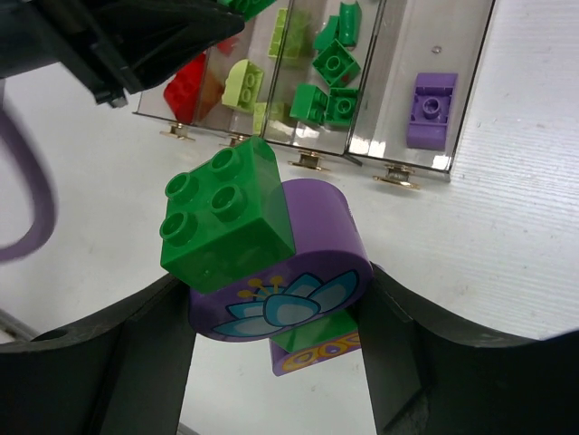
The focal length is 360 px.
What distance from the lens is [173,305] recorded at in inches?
4.31

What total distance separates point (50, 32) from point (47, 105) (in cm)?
48.0

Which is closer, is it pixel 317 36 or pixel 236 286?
pixel 236 286

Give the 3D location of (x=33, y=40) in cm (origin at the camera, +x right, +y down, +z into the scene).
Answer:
(-12.4, -8.6, 17.0)

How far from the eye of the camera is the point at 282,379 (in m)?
0.374

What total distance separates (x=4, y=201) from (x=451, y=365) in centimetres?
74.6

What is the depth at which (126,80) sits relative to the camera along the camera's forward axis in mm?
207

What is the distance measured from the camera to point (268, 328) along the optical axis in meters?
0.129

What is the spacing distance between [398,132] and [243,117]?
169 mm

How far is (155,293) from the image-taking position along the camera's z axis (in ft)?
0.344

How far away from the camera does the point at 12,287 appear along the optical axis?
1.936 ft

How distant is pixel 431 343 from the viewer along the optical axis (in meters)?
0.066

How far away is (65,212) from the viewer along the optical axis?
52.9 centimetres

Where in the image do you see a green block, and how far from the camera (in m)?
[226, 222], 0.092 m

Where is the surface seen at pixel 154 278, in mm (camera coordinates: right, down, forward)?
(-174, 74, 452)

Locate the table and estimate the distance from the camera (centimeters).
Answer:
(507, 227), 28.7 centimeters

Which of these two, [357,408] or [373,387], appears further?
[357,408]

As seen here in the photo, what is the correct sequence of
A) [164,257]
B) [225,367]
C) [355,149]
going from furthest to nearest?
[225,367] → [355,149] → [164,257]

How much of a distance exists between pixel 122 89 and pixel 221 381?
1.078 ft
